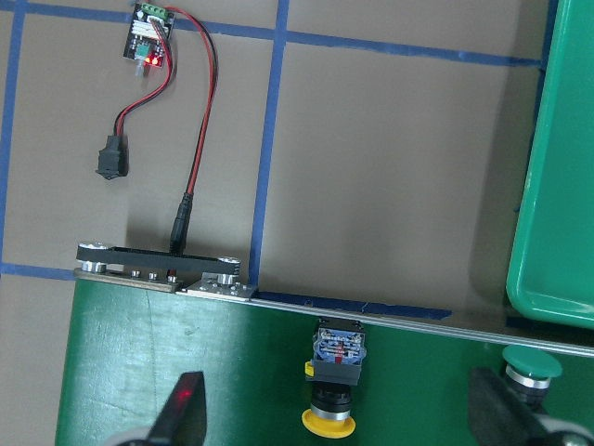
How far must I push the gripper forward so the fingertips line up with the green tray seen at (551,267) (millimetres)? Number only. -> 237
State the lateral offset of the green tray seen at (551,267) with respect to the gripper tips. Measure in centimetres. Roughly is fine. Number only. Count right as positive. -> +22
